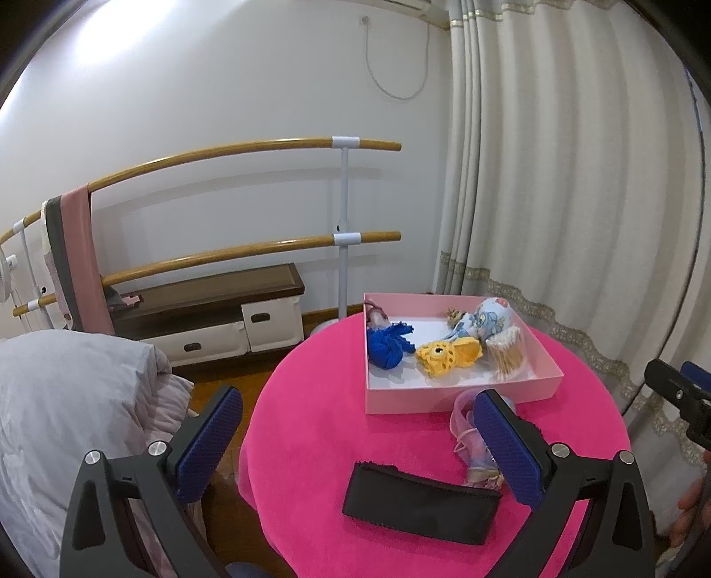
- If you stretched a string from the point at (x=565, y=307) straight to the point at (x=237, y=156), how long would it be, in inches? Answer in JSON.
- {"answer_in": 69.0}
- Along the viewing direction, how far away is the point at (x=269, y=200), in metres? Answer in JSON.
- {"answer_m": 1.427}
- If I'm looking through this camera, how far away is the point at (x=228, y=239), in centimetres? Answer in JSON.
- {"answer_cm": 144.3}
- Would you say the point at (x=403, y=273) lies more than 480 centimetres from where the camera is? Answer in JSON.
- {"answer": false}
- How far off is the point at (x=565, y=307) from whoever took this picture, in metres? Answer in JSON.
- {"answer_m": 0.959}
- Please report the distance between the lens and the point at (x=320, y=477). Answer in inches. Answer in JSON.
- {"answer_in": 9.3}
